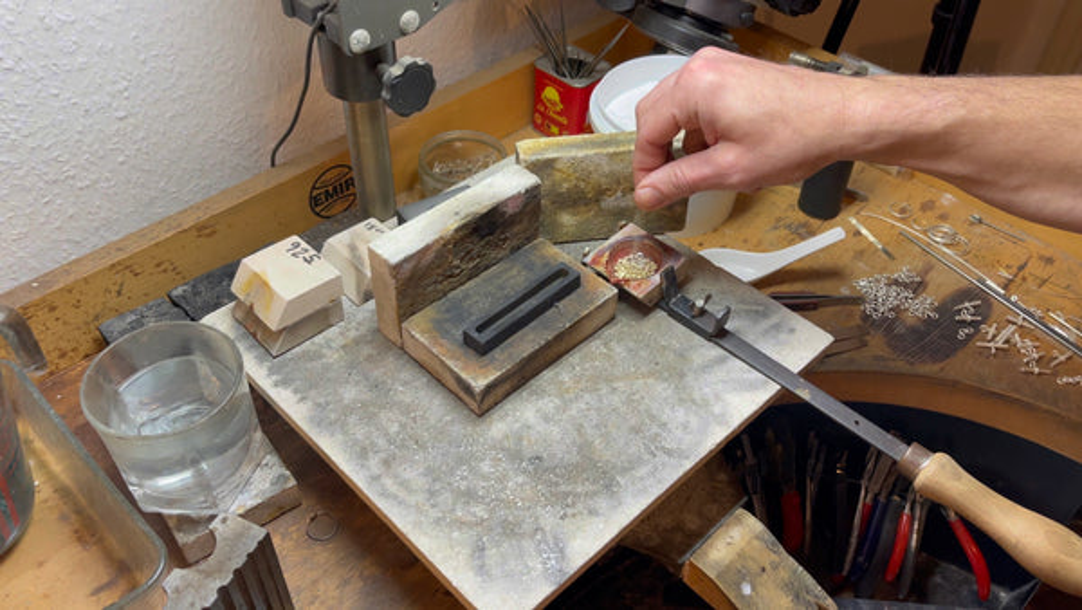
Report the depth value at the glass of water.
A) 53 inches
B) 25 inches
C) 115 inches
B)
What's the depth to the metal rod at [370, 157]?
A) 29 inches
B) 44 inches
A)
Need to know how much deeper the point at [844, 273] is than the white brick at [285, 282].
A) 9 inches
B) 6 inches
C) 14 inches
B)
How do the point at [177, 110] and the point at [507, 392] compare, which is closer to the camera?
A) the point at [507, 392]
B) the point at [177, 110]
A)
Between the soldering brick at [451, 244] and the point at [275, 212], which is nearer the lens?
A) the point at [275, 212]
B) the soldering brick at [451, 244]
B)
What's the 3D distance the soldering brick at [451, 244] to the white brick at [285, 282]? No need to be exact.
4 inches.
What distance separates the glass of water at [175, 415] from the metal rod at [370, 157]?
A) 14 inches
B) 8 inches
B)
